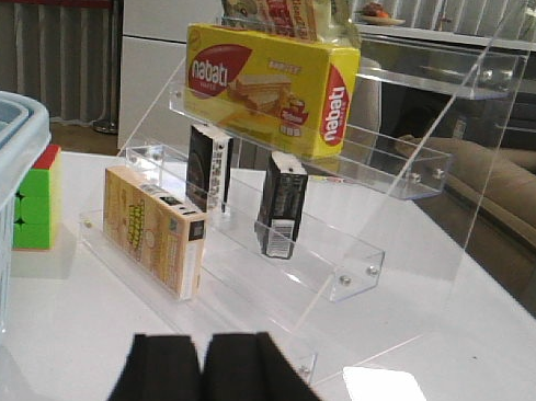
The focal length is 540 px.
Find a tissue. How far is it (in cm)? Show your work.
Location: (283, 203)
Opposite edges: (271, 256), (291, 155)
Size in pixels = √((291 − 271)² + (256 − 155)²) = 103 px
Real size ≈ 8.4 cm
Distance from the camera = focal length × real size / size in pixels = 540 × 8.4 / 103 = 44.0 cm
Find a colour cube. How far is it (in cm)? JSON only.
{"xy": [36, 203], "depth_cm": 55.3}
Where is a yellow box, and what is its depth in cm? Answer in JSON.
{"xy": [154, 230], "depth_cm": 51.6}
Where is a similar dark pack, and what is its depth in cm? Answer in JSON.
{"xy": [206, 168], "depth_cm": 50.4}
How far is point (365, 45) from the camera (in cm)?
46.8
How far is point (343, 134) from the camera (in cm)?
46.8
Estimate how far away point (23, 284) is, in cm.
51.2
